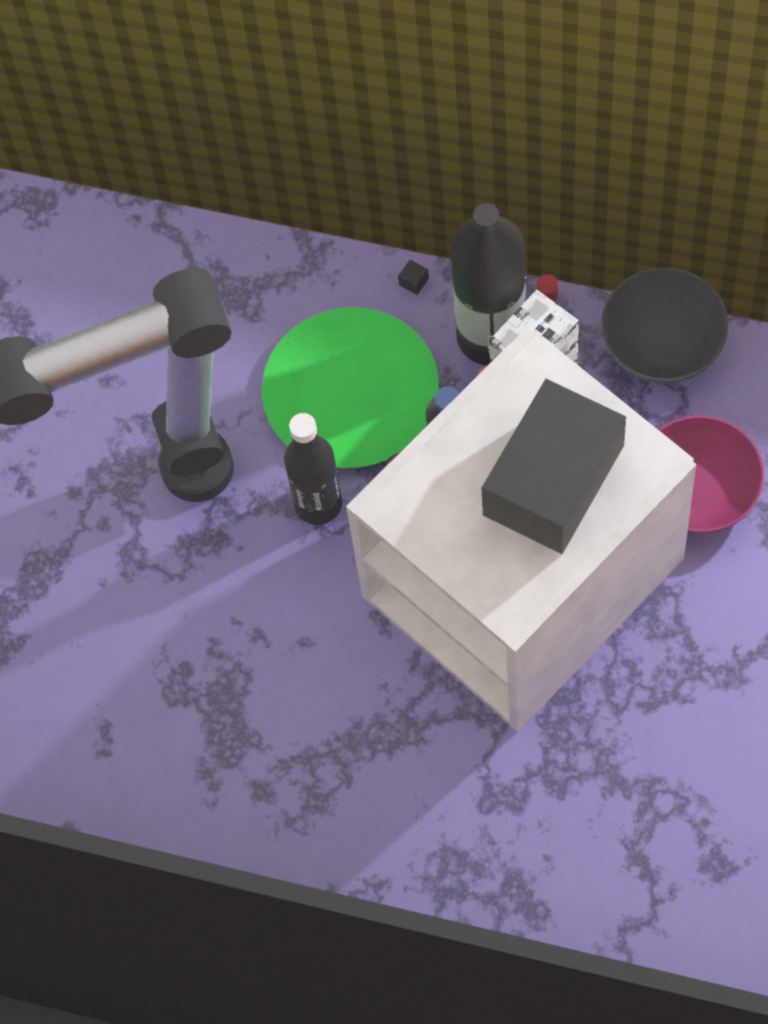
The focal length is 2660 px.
<question>which one is more distant the cylinder near (x=548, y=287) or the box near (x=553, y=466)</question>
<answer>The cylinder.</answer>
<question>How far off is the plate near (x=352, y=383) from whoever took this picture? No need to be exact. Write numbers in words.</question>
<answer>Three hundred thirty-four centimetres.</answer>
<question>what depth is the point at (x=425, y=808) at
No need to be exact. Write numbers in words.</question>
<answer>Three hundred thirteen centimetres.</answer>
<question>Estimate the distance that separates the cylinder near (x=548, y=287) and the point at (x=515, y=700). No need to be exact. Write numbers in words.</question>
<answer>Fifty-eight centimetres.</answer>
<question>Depth estimate for the bottle near (x=312, y=473), please. No need to be exact. Write numbers in words.</question>
<answer>Three hundred fourteen centimetres.</answer>
<question>I'd like the distance from the camera to the point at (x=399, y=632). No need to be exact. Write numbers in words.</question>
<answer>Three hundred twenty-one centimetres.</answer>
<question>At what distance from the camera does the point at (x=515, y=700) appear? No need to be exact. Write numbers in words.</question>
<answer>Three hundred five centimetres.</answer>
<question>How far away from the viewer does the point at (x=235, y=498) sit? No need to be exact. Write numbers in words.</question>
<answer>Three hundred twenty-nine centimetres.</answer>
